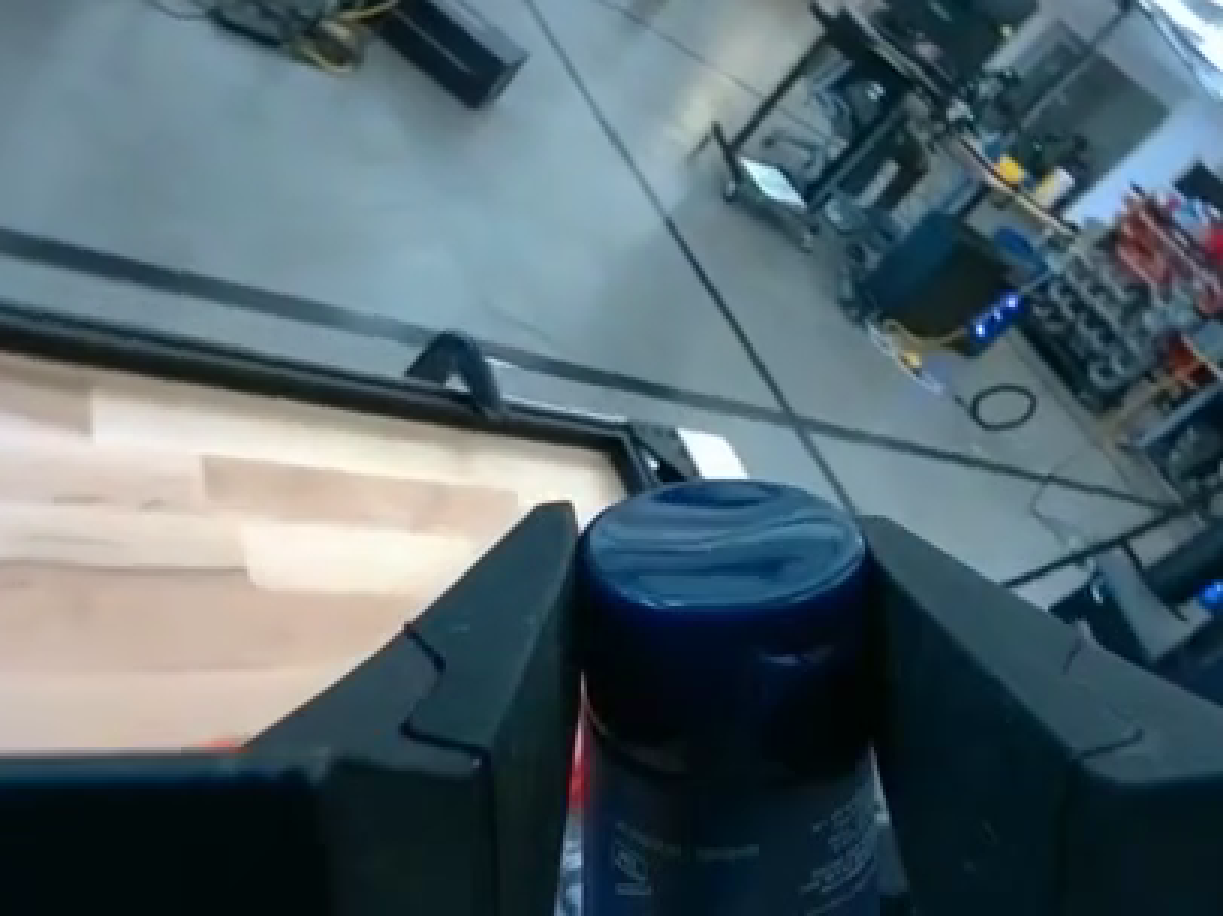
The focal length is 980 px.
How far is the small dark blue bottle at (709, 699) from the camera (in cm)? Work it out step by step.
Actual span ≈ 2.6 cm
Edges: (589, 701), (866, 697)
Apparent span = √((866 − 589)² + (701 − 697)²) = 277 px
Depth = focal length × actual span / apparent span = 980 × 2.6 / 277 = 9.2 cm
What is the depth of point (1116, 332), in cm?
498.3
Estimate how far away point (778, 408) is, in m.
3.502
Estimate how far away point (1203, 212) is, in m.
4.804
